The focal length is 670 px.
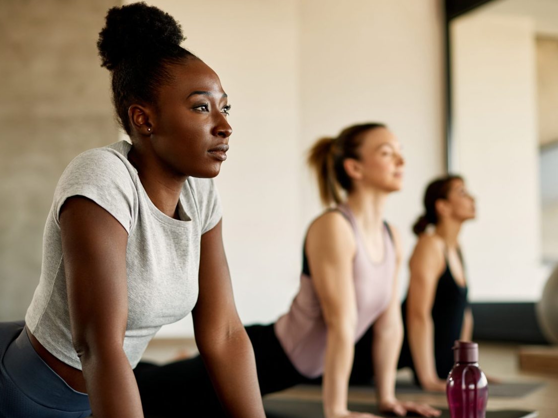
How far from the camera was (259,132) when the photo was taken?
4.65 meters

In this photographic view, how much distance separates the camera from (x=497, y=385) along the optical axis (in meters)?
2.55

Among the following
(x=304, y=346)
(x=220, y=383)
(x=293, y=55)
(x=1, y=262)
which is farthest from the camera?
(x=293, y=55)

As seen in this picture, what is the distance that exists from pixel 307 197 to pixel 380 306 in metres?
3.03

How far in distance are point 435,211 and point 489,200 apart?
2.24 m

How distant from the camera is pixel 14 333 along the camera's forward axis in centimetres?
111

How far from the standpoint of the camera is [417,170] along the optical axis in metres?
5.19

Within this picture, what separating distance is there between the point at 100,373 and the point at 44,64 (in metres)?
3.77

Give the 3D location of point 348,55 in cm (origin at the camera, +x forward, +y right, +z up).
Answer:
(516, 54, 118)

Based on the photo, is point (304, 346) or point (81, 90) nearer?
point (304, 346)

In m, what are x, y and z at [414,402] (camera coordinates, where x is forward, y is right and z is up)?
(2.05, 0.42, -0.59)

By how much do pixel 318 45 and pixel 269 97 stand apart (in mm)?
695

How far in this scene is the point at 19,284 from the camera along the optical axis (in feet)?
13.3

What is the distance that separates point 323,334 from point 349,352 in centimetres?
21

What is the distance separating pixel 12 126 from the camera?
4.15 metres

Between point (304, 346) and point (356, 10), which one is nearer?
point (304, 346)

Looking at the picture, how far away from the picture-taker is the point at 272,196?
466cm

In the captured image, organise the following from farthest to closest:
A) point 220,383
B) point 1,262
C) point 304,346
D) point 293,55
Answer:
point 293,55 > point 1,262 > point 304,346 > point 220,383

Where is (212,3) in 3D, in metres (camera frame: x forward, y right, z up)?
(4.56, -0.45, 1.40)

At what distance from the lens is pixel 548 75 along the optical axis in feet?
14.1

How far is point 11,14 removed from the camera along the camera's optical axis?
4234 millimetres

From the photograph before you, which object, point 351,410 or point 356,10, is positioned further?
point 356,10

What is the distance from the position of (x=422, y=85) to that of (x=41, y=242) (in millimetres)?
3095
